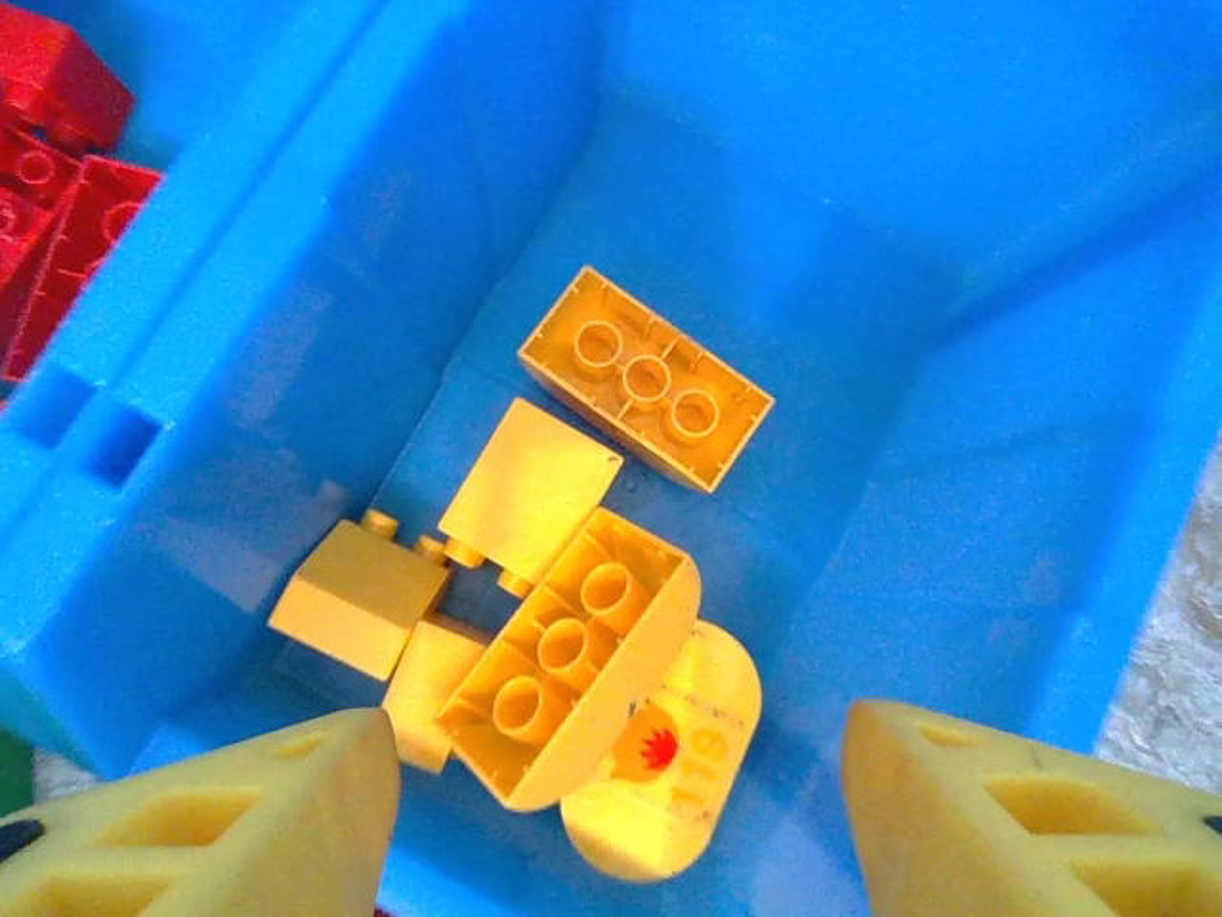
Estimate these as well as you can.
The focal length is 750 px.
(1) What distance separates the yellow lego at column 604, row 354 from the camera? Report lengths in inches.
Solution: The camera is 8 inches from the yellow lego at column 604, row 354.
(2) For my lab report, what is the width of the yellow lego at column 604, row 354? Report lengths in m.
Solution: That'd be about 0.03 meters.
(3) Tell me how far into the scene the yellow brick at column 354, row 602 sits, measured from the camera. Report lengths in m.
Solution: Around 0.18 meters.
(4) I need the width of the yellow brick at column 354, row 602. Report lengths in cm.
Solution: It's about 3 centimeters across.
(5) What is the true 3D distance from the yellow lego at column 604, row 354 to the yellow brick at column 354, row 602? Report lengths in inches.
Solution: Estimated: 4 inches.
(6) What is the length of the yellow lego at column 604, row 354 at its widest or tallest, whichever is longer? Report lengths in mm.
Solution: It measures roughly 64 millimeters.
